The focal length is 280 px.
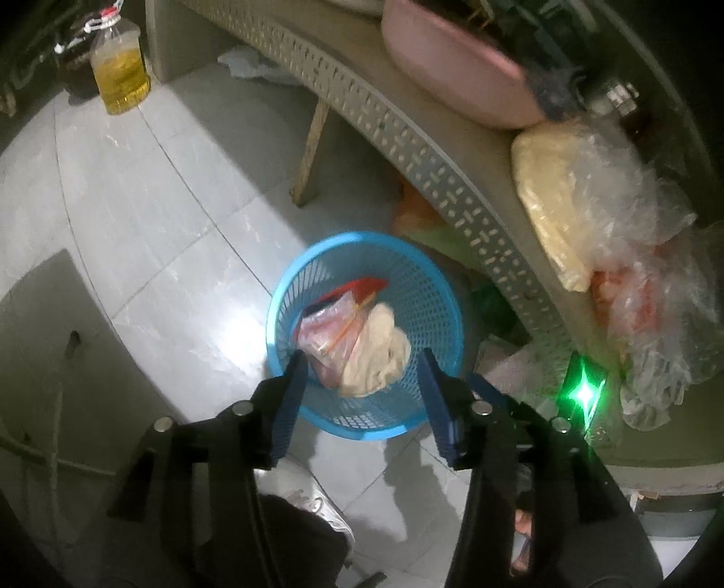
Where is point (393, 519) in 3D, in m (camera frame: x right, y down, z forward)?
(0.068, 0.521, 0.457)

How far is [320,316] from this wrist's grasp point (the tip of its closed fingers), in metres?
0.271

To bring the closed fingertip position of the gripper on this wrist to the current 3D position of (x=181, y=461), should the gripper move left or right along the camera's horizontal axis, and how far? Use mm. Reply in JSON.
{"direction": "left", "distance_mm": 49}

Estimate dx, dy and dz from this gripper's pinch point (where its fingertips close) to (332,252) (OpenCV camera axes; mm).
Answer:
(-38, -77, 208)

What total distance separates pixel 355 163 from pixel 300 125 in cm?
17.5

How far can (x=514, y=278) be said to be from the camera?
244mm

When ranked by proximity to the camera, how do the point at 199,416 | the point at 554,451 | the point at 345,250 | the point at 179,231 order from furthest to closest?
the point at 179,231 > the point at 199,416 > the point at 345,250 > the point at 554,451

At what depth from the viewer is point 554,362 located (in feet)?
0.862

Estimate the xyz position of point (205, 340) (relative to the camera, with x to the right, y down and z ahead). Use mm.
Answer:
(-282, 95, 433)

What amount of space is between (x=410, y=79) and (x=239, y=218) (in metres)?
0.409

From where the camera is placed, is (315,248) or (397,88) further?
(315,248)

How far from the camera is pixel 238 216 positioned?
50.1cm

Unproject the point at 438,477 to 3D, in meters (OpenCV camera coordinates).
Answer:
(0.172, 0.439, 0.513)

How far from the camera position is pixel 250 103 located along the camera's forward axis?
564 mm

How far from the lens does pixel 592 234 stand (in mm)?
191

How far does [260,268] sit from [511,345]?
1.755 ft

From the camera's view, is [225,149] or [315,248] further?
[225,149]

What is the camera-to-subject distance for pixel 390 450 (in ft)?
1.625

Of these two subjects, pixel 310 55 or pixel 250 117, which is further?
pixel 250 117

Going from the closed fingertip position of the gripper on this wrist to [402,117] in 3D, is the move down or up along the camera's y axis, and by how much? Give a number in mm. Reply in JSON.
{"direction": "up", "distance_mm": 188}

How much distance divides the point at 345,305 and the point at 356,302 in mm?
25

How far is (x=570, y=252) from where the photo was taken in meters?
0.215

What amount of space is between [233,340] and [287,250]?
0.200 m

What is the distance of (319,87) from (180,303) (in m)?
0.423

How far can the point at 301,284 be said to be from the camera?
356 mm

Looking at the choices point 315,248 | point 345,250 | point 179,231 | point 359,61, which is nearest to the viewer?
point 359,61

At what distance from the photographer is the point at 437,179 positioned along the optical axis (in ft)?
0.783
